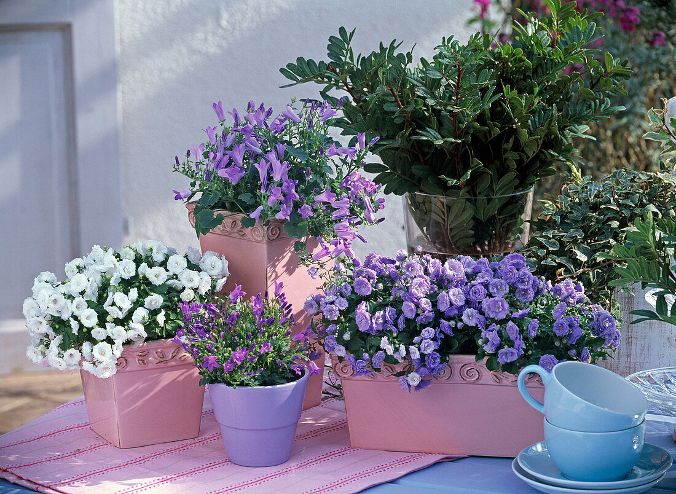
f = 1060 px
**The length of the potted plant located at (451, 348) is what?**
The length of the potted plant located at (451, 348) is about 31.5 centimeters.

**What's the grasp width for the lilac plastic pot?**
The real-world width of the lilac plastic pot is close to 9.9 centimeters.

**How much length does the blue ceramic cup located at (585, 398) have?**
Measured along its longest side, the blue ceramic cup located at (585, 398) is about 13.1 centimeters.

